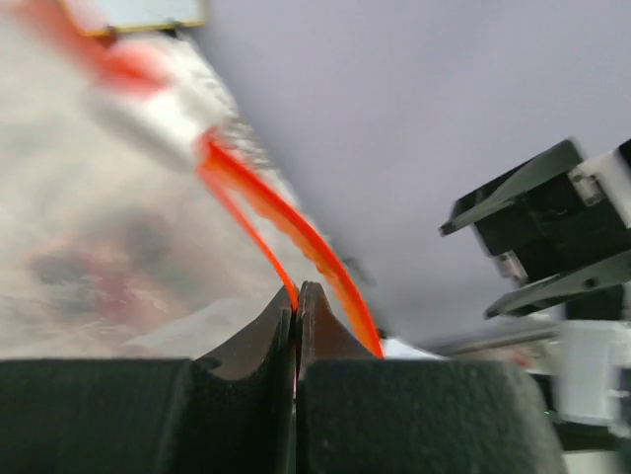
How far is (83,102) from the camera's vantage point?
502mm

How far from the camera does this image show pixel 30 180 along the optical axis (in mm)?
424

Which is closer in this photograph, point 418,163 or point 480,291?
point 418,163

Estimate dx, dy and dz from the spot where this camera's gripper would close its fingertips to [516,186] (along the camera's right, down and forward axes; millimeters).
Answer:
(152, -60, 133)

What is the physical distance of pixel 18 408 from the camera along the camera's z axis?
0.030 m

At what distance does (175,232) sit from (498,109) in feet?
1.788

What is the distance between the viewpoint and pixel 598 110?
581 mm

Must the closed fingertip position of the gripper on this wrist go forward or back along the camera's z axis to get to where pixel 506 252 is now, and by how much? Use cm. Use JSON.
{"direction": "forward", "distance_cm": 17.4}

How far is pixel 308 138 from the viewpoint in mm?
791

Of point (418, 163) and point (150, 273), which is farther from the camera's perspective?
point (418, 163)

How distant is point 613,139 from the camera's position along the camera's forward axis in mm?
586

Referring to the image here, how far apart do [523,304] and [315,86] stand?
591 mm

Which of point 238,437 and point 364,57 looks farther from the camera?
point 364,57

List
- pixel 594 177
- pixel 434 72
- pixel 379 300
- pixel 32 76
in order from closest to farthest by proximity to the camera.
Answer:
pixel 594 177 < pixel 32 76 < pixel 434 72 < pixel 379 300

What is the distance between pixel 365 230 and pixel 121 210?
51.1 centimetres

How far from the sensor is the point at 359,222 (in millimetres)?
855

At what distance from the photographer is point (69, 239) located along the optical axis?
1.419ft

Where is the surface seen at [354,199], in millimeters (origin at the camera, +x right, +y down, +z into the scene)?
(75, -90, 828)

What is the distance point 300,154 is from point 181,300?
0.428 meters

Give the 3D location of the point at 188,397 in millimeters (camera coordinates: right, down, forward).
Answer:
(-11, 13, 32)

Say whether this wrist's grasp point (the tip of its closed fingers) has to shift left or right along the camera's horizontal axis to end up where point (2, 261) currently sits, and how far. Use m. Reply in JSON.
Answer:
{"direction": "left", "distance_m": 0.308}

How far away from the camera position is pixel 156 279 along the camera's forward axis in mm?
492

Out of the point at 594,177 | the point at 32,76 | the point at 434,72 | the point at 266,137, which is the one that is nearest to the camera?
the point at 594,177

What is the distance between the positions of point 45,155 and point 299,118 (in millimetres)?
456

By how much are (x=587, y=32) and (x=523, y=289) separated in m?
0.479

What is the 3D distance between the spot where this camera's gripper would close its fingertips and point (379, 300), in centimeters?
75.3

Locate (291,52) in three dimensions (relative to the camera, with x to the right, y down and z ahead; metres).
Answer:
(-0.052, -0.351, 0.713)
